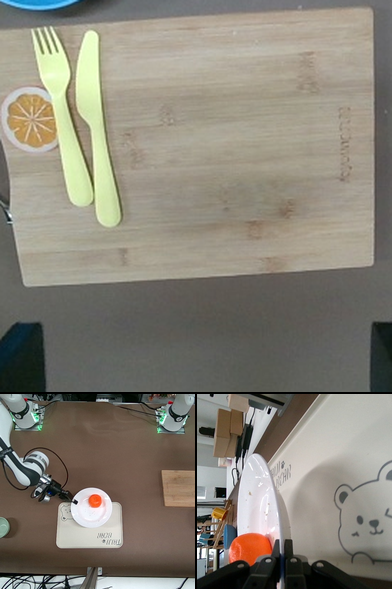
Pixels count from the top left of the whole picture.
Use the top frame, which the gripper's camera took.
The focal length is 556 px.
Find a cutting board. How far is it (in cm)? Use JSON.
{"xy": [212, 151], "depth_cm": 48.6}
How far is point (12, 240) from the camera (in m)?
0.517
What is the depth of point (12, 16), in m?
0.469
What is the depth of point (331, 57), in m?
0.468
